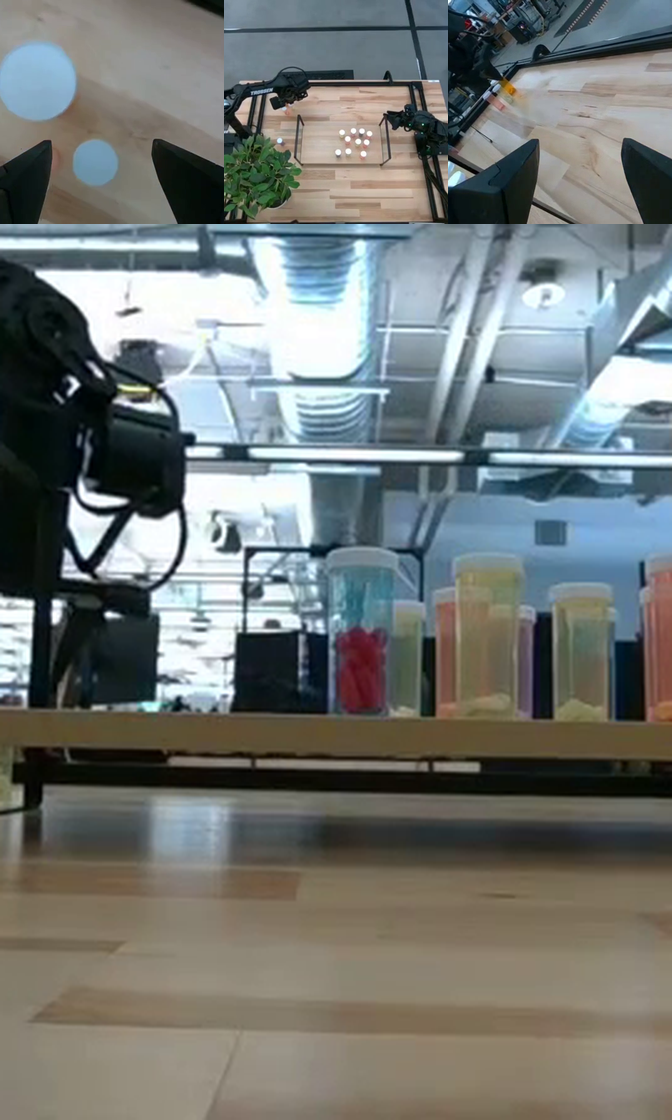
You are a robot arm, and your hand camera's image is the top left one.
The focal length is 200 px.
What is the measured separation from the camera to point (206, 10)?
7.51 inches

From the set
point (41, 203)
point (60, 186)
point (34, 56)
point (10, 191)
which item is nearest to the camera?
point (10, 191)

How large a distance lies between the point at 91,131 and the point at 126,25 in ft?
0.33

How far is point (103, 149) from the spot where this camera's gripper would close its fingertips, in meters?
0.007

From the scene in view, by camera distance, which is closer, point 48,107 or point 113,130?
point 48,107

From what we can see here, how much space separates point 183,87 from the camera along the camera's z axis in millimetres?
189

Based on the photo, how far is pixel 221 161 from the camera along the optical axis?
19.2 centimetres

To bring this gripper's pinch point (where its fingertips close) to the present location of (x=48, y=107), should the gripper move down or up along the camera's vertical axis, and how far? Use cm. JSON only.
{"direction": "up", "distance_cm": 2.3}

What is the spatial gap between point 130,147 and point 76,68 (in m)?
0.09

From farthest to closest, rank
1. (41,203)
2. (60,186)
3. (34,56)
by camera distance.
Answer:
(60,186)
(34,56)
(41,203)

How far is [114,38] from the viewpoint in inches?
7.22

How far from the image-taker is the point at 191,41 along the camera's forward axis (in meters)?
0.19

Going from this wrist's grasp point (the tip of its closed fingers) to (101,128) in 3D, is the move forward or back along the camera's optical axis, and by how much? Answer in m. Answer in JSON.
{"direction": "forward", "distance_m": 0.072}

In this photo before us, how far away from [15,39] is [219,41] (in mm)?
183

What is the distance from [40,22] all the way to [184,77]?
0.455ft

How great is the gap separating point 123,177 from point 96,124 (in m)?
0.05

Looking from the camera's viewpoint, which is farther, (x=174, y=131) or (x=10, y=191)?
(x=174, y=131)

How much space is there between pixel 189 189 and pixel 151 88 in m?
0.12

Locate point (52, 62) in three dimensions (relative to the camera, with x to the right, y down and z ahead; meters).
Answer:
(-0.033, -0.028, 0.108)

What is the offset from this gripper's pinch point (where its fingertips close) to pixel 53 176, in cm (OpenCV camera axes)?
(-4.8, 3.9, 6.8)

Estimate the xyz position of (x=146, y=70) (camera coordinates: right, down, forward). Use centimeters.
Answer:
(3.0, -3.7, 18.6)

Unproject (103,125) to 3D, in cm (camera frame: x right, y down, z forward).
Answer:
(-0.9, 1.2, 18.2)

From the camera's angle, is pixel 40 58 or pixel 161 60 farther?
pixel 161 60

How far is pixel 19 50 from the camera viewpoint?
0.11 meters

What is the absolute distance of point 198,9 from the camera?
0.19 m

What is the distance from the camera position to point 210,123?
7.54 inches

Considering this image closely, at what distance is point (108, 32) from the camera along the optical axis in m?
0.18
